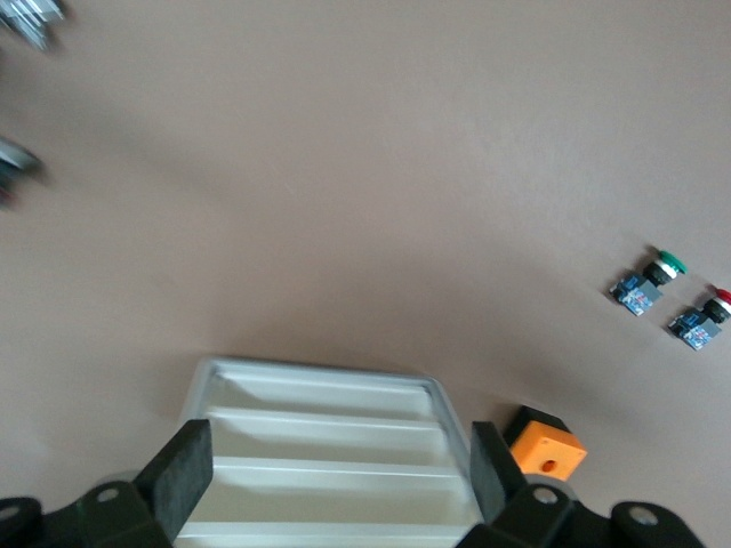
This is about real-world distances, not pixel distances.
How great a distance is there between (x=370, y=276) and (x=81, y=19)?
1.189 feet

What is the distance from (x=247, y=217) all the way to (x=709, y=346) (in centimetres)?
63.0

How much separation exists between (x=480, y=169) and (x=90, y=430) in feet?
1.85

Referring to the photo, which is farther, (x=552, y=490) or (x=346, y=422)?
(x=346, y=422)

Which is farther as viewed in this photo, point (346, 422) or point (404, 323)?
point (404, 323)

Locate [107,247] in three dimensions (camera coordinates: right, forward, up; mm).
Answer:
(-276, 465, 34)

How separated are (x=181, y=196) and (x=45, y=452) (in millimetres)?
385

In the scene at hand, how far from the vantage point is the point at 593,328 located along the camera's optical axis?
22.41 inches

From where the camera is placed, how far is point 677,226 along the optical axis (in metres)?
0.53

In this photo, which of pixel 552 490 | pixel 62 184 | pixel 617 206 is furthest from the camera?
pixel 617 206

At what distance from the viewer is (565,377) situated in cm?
59.5

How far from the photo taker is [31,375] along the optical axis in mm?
511

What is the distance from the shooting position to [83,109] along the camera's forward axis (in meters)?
0.41

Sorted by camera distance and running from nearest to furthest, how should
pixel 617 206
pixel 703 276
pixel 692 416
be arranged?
pixel 617 206 < pixel 703 276 < pixel 692 416

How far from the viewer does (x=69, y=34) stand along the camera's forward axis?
39.1 cm

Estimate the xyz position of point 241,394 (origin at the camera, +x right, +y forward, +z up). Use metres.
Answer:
(-0.147, 0.509, -0.133)

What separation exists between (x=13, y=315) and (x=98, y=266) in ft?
0.38

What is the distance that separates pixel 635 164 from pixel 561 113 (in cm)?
11.1

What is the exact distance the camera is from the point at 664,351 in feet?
1.95

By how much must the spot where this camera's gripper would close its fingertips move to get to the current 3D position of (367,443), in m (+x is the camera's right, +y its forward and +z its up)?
(0.008, 0.318, -0.117)

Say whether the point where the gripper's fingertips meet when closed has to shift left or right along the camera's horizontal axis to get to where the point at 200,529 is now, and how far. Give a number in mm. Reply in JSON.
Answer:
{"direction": "left", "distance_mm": 116}

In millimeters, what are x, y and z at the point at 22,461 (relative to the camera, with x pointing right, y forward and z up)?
(-437, 554, -231)

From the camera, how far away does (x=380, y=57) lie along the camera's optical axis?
1.393 ft

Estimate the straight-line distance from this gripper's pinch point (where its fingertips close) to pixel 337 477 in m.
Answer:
0.28

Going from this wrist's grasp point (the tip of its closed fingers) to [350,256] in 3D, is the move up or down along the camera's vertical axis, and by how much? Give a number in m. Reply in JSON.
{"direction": "up", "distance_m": 0.088}

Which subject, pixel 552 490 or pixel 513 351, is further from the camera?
pixel 513 351

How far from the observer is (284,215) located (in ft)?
1.55
